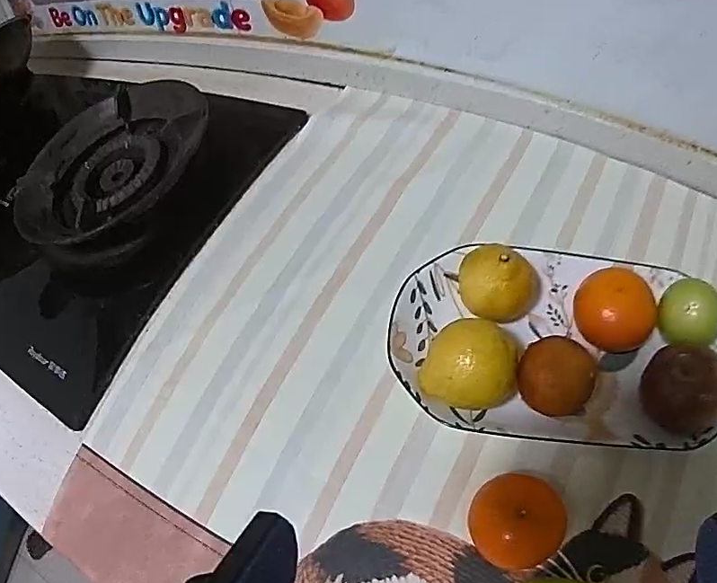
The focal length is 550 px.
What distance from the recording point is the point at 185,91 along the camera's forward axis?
23.34 inches

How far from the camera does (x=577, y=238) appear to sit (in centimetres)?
46.4

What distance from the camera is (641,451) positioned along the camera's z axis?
35.2cm

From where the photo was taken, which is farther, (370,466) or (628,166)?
(628,166)

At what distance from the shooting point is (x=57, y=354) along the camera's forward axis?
1.585ft

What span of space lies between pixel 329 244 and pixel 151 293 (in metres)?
0.17

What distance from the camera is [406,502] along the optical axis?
363 millimetres

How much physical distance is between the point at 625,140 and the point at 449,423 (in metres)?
0.34

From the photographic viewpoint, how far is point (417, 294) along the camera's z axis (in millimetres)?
430

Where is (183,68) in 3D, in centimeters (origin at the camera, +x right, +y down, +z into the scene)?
(-26.4, -31.9, 72.5)

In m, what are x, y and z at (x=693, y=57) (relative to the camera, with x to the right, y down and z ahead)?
(0.274, -0.217, 0.387)

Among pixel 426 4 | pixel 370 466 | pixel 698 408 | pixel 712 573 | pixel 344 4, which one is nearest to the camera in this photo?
pixel 712 573

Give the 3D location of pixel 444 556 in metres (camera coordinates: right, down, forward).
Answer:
(0.052, 0.178, 0.338)

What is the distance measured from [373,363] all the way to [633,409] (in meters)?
0.20

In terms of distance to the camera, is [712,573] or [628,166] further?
[628,166]

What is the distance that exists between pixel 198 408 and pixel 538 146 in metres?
0.41

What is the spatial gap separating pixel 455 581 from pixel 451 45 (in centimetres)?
49.2

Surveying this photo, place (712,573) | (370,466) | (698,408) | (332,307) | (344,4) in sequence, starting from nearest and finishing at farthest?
1. (712,573)
2. (698,408)
3. (370,466)
4. (332,307)
5. (344,4)

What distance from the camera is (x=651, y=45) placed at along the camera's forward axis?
1.326 feet

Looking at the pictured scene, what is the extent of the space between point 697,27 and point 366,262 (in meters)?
0.35

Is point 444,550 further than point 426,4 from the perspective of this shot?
No

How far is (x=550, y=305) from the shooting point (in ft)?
1.38

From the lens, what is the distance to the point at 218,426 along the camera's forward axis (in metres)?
0.42
